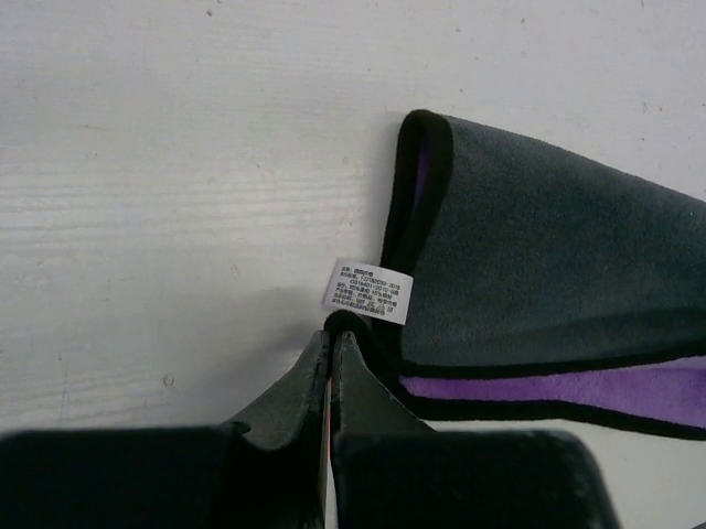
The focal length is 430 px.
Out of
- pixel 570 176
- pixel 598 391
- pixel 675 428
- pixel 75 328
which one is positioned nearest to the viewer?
pixel 75 328

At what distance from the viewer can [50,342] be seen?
0.477 ft

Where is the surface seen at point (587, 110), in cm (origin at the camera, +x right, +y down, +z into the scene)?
(13.1, -9.1, 24.5)

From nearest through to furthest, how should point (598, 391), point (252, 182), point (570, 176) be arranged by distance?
point (252, 182) < point (570, 176) < point (598, 391)

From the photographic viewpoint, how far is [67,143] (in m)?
0.149

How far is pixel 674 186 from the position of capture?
0.889 feet

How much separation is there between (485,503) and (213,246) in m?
0.153

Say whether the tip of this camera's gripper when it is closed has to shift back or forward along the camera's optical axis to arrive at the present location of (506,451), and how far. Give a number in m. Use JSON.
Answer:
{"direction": "back", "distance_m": 0.116}

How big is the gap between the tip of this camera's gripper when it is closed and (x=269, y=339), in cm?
3.8

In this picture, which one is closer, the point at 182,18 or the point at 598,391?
the point at 182,18

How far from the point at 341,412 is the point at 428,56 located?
0.601 feet

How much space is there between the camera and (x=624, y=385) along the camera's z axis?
0.237 m

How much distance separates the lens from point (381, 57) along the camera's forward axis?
0.645ft

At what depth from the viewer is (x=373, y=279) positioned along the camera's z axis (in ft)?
0.590

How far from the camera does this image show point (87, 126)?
0.152 metres

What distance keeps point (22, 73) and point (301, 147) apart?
9.9cm

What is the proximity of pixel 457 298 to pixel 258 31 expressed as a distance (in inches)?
5.53

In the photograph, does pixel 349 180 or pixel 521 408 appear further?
pixel 521 408

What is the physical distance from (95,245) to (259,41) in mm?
103

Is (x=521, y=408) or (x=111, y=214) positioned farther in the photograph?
(x=521, y=408)

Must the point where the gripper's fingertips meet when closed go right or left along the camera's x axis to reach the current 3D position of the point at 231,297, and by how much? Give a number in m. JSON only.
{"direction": "left", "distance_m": 0.042}

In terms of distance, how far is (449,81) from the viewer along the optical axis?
0.689 feet

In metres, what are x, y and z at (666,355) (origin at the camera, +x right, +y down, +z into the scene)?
(0.177, 0.050, 0.245)

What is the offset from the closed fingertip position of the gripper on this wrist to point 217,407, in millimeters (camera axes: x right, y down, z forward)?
(-47, 29, 17)

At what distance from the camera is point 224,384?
6.54 inches

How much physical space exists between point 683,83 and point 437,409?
0.269 meters

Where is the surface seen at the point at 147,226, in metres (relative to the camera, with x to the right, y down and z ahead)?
(-0.079, -0.015, 0.158)
